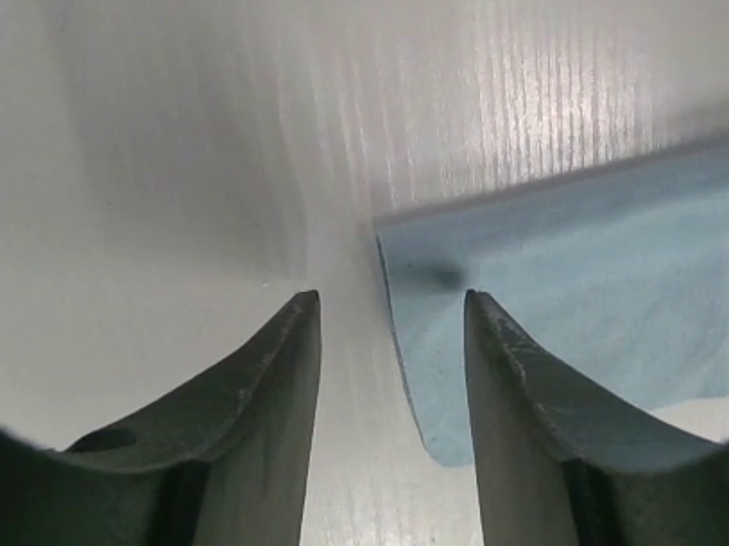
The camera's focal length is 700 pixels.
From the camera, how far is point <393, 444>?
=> About 6.9 in.
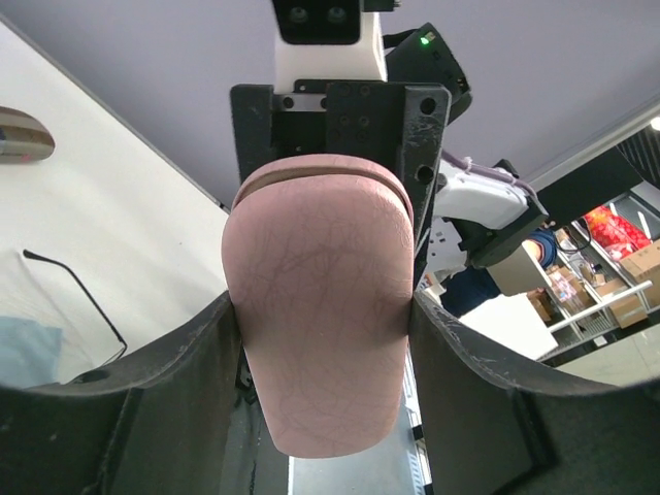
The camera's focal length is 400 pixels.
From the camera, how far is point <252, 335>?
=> About 5.3 in.
